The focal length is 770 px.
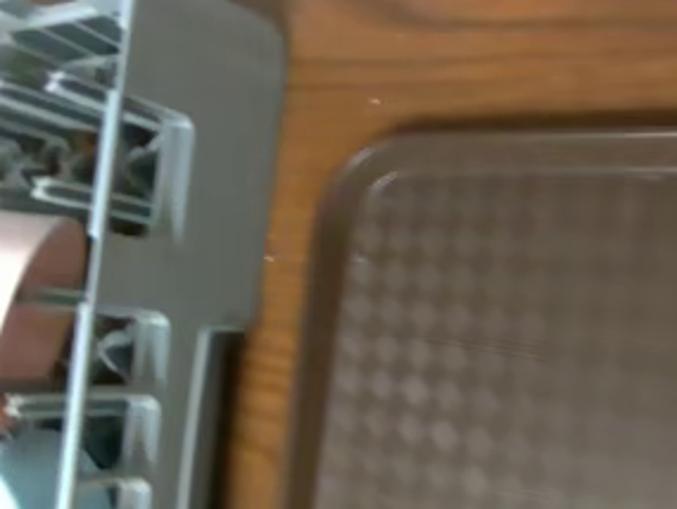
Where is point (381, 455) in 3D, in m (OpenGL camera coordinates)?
(0.021, -0.095, -0.360)

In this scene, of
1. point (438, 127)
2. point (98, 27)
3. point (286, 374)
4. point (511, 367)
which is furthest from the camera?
point (98, 27)

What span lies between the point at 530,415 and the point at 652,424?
0.050 m

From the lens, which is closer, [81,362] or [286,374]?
[81,362]

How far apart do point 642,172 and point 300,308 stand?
0.594ft

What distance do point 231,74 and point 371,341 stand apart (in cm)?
15.2

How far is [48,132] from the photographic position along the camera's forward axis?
1.636 ft

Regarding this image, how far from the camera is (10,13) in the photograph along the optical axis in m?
0.446

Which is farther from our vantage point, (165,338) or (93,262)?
(165,338)

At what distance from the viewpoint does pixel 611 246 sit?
311 millimetres

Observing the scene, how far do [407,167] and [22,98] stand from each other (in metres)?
0.214

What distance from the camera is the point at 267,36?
16.55 inches

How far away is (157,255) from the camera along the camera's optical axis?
36.7 centimetres

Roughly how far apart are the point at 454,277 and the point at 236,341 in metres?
0.135

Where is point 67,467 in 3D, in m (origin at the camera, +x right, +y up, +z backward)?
(-0.116, -0.092, -0.335)

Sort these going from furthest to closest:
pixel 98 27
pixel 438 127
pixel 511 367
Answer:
pixel 98 27 > pixel 438 127 > pixel 511 367

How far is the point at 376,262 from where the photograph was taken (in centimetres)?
37.6

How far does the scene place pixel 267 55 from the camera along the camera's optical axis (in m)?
0.420

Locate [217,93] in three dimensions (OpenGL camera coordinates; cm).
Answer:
(-5.9, 7.9, -39.3)

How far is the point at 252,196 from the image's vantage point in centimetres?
41.3

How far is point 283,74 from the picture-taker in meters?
0.430

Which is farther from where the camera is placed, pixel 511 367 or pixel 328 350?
pixel 328 350

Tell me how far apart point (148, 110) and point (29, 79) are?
226mm
